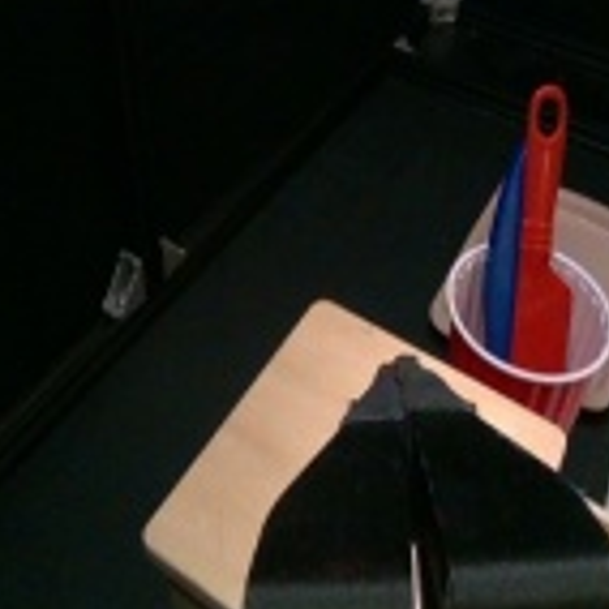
1. Depth to the spot at (336, 233), please.
64.2 cm.
2. Can you estimate how far the spot at (323, 105) is from the spot at (370, 126)?
5.8 cm.
3. From this vantage point, how far off is the spot at (306, 186)?
69.0 cm.
4. how far the spot at (336, 216) from the spot at (306, 186)
5.1 cm.
